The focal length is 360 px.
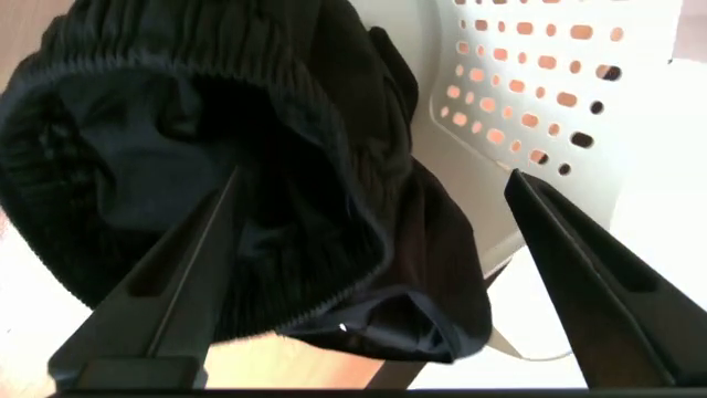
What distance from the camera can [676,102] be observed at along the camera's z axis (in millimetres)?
659

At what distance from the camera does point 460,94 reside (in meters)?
0.498

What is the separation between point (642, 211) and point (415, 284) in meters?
0.608

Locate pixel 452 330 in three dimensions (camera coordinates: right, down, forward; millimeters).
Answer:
(81, 108, 294)

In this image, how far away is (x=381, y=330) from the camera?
0.293 metres

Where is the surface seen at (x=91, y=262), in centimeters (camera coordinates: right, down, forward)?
(-16.7, 4.1, 22.6)

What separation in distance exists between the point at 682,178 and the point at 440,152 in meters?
0.458

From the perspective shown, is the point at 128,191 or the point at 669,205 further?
the point at 669,205

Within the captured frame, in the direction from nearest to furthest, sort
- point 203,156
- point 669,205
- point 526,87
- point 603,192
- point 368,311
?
point 203,156
point 368,311
point 603,192
point 526,87
point 669,205

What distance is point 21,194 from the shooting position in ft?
0.634

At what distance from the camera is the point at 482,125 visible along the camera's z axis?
478mm

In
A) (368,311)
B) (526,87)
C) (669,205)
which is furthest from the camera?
(669,205)

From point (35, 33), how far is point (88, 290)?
337 millimetres

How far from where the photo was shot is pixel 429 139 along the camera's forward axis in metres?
0.521

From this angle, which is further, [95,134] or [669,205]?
[669,205]

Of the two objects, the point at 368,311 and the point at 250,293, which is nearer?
the point at 250,293

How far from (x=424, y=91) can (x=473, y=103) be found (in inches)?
3.10

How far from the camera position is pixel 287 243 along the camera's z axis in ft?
0.674

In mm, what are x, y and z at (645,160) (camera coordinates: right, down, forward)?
(542, -70, 661)

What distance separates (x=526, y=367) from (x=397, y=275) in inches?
23.25

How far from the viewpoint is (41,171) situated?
0.196 metres

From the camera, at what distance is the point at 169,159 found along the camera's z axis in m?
0.186

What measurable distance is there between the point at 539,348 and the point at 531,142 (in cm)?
47.3
